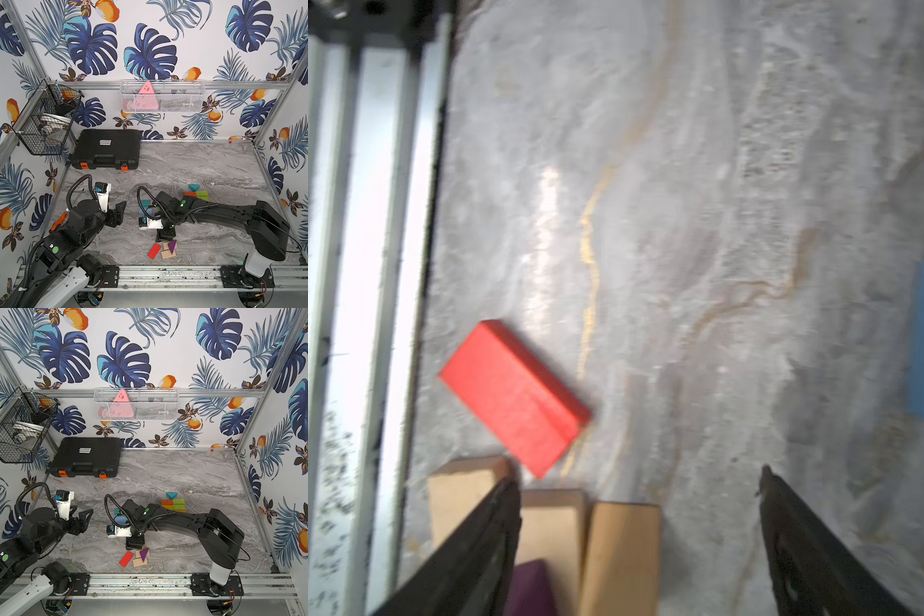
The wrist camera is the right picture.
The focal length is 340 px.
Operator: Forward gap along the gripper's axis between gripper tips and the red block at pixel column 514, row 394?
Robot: around 4.7 centimeters
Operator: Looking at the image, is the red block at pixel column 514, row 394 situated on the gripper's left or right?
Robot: left
